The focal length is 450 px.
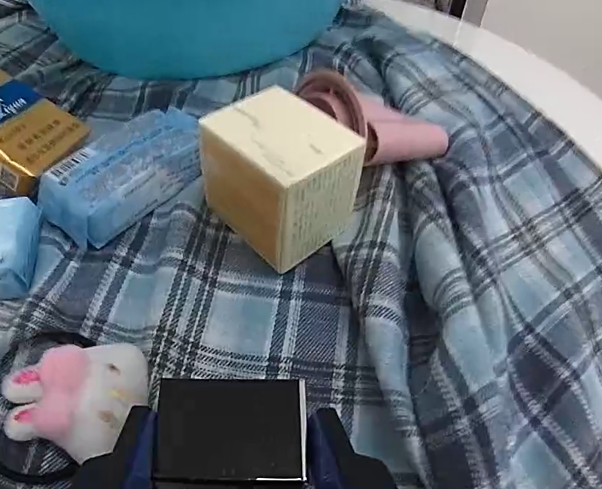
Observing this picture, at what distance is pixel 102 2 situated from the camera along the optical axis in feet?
0.63

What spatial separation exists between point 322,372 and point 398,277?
0.05 metres

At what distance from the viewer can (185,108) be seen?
240mm

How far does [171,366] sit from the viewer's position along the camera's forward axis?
0.490 ft

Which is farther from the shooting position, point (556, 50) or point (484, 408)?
point (556, 50)

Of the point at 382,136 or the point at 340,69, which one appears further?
the point at 340,69

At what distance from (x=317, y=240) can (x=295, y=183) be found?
41 mm

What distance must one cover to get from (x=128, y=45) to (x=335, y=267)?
175 mm

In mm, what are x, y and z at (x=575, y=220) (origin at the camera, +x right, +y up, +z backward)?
(157, 19, -223)

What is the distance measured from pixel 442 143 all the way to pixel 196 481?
0.621 ft

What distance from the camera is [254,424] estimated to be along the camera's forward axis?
0.11 meters

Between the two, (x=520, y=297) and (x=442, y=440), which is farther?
(x=520, y=297)

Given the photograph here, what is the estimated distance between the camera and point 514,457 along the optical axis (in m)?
0.14

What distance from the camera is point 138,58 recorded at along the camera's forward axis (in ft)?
0.81

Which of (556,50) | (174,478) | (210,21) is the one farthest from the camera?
(556,50)

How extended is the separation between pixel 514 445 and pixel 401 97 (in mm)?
190

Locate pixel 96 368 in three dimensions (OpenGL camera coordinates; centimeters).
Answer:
(-6.2, -3.7, -12.3)

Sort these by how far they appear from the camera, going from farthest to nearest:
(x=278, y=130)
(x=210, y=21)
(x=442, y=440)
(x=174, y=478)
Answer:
(x=210, y=21)
(x=278, y=130)
(x=442, y=440)
(x=174, y=478)

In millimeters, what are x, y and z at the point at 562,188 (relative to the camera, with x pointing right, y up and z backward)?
(155, 37, -233)

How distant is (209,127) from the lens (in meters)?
0.16

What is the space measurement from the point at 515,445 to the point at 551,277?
3.52 inches

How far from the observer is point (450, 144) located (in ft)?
0.73

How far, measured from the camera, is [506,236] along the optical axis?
0.21 meters
